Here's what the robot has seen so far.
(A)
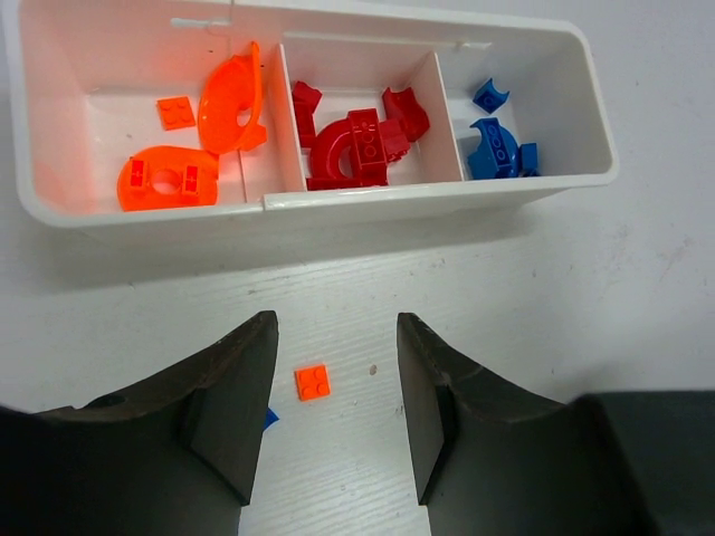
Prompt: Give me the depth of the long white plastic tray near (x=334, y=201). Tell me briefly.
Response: Estimated at 184mm.

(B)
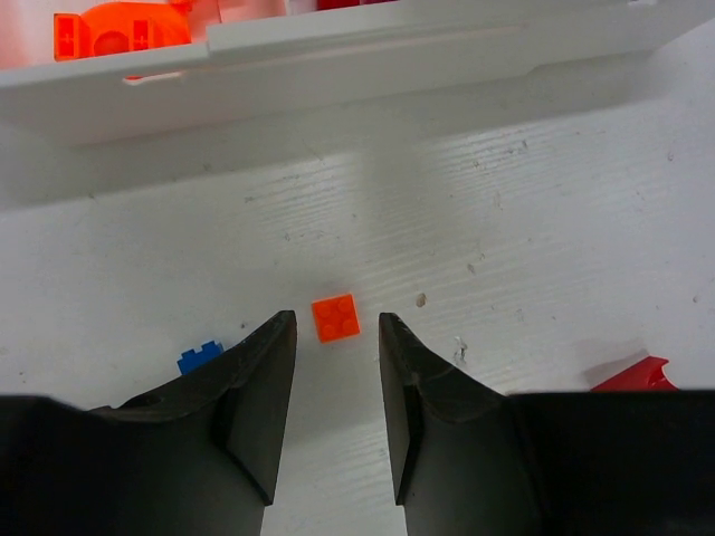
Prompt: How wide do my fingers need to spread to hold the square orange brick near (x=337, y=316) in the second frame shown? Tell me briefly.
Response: 16mm or so.

